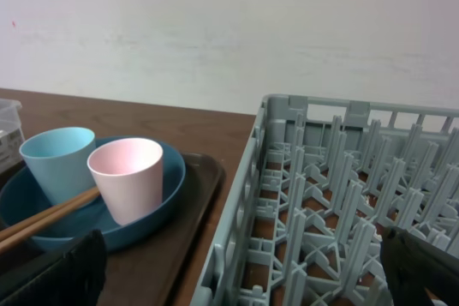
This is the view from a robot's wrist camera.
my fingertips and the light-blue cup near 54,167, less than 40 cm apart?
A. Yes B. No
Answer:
A
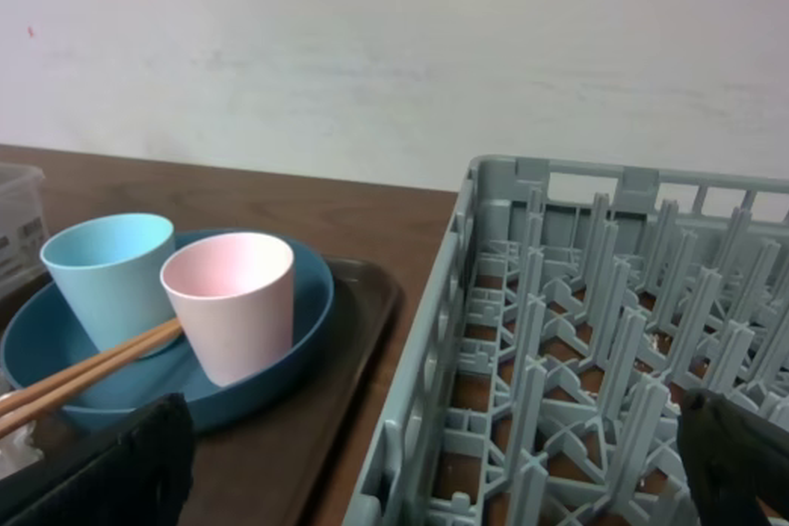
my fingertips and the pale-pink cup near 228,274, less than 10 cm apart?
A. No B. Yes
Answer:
A
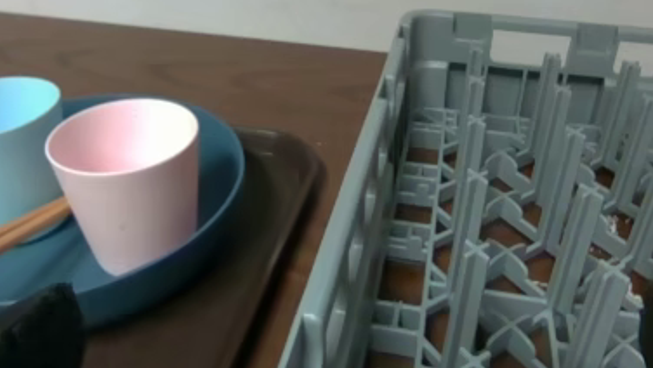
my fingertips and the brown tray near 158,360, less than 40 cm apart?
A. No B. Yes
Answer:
B
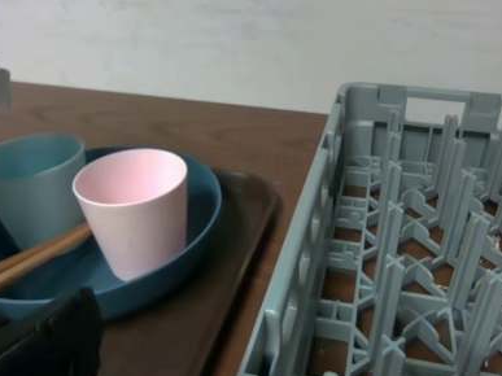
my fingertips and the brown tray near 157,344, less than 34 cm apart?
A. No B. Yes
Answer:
B
